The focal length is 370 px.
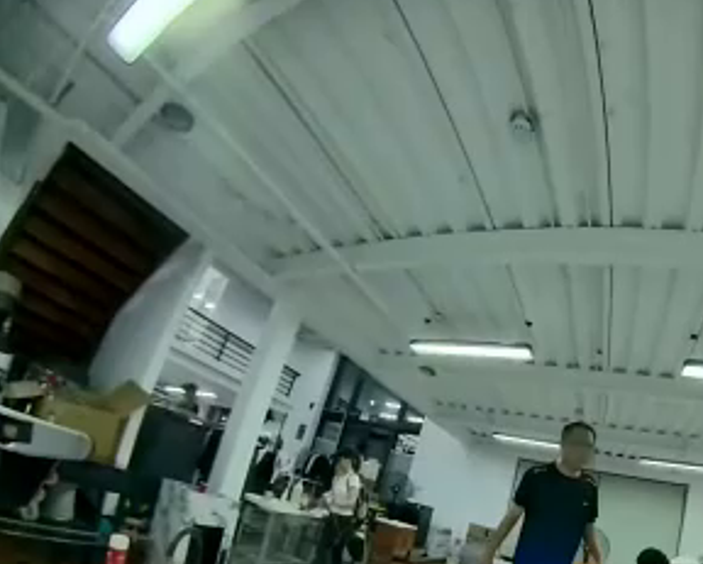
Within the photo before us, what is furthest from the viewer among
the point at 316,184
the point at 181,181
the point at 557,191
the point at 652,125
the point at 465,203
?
the point at 181,181

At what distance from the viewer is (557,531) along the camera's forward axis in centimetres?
136.2

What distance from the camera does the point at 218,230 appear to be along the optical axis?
11.558 ft

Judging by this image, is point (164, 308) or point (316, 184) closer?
point (316, 184)

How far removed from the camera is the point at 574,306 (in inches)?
99.94

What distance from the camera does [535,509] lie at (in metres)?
1.49

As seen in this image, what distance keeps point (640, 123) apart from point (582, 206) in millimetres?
594

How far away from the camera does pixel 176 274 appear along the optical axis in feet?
11.37

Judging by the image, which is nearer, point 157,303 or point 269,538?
point 269,538

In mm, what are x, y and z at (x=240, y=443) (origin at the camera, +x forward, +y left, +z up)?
(3095, 1034, -1324)

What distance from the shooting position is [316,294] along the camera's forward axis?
389.2 cm

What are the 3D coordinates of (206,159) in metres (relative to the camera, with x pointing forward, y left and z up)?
(2.855, 1.047, 0.903)

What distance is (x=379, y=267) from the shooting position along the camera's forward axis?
2.84m

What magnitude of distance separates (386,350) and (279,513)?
2.28m

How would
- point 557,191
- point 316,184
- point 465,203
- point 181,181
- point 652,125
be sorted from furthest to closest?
point 181,181
point 316,184
point 465,203
point 557,191
point 652,125

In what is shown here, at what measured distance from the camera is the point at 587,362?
306.0 cm

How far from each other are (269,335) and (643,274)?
10.233 ft

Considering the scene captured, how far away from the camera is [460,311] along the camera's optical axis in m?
3.27

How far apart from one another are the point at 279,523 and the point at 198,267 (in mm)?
2394

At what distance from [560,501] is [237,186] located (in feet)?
10.01

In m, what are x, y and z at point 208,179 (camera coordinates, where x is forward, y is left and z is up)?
(3.023, 1.085, 0.805)

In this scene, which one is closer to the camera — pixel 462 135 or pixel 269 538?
pixel 462 135

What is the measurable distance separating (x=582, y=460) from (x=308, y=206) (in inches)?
98.79
